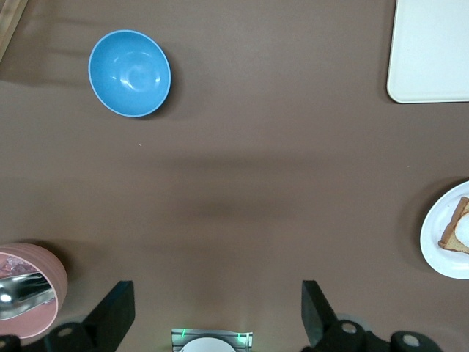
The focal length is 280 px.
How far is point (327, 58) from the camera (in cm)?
49.8
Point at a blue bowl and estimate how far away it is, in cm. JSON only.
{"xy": [129, 71], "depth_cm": 49.5}
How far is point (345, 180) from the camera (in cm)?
56.1
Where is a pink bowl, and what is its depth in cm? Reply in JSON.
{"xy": [33, 322], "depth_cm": 58.8}
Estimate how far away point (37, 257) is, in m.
0.54
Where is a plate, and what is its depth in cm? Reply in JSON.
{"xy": [451, 264], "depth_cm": 59.1}
